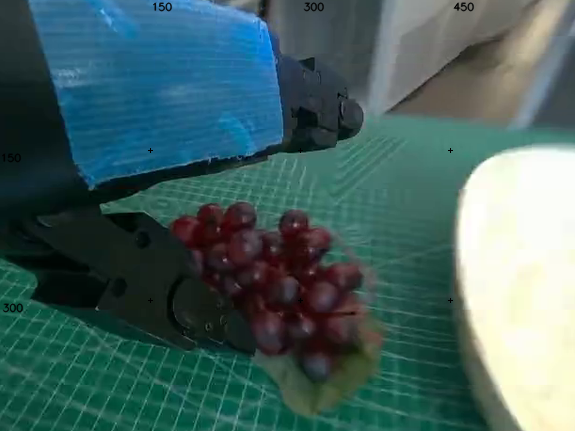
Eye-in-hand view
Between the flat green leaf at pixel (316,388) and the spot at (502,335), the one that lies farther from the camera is the spot at (502,335).
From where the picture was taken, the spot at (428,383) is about 19 centimeters away.
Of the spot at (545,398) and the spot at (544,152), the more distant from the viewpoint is the spot at (544,152).
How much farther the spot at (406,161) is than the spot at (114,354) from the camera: 15 centimeters.
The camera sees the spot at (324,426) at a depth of 17 centimeters.
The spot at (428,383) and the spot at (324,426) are 6 centimeters apart.
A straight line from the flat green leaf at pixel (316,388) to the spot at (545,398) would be 12 centimeters long.
